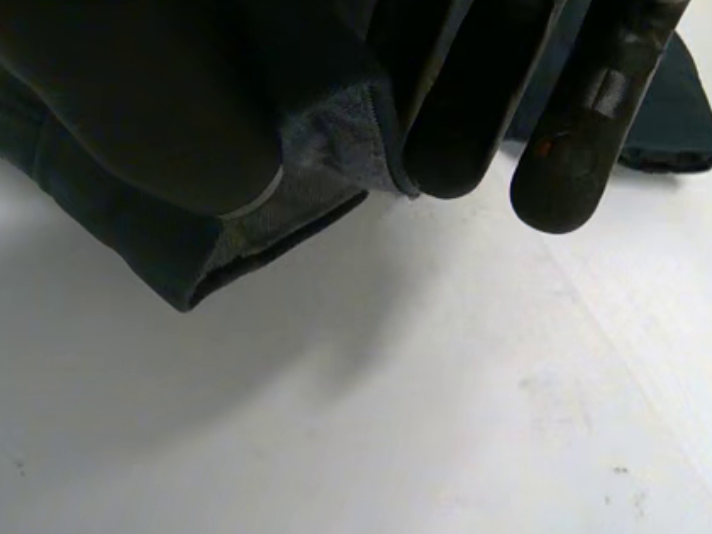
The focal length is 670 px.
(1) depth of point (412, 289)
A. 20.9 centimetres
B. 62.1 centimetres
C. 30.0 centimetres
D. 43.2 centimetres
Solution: A.
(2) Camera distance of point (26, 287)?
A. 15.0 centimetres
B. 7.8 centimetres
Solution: A.
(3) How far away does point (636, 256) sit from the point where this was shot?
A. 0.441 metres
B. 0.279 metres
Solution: B.
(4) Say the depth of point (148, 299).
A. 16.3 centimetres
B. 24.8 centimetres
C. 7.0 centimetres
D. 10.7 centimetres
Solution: A.
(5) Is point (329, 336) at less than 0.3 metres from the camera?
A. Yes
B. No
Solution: A.
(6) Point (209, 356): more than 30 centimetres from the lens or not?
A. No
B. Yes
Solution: A.
